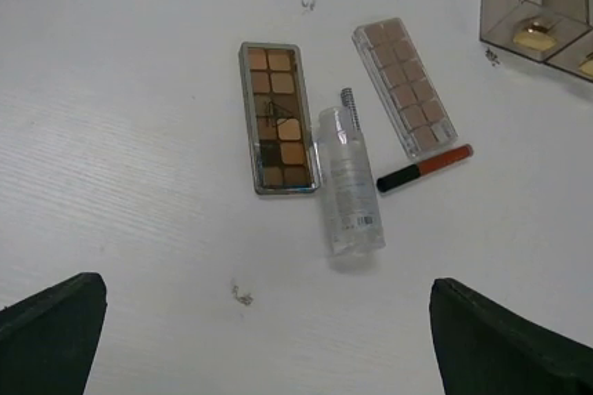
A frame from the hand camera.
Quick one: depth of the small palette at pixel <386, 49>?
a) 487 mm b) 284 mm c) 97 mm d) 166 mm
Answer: a
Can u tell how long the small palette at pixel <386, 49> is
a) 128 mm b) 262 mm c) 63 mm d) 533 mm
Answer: a
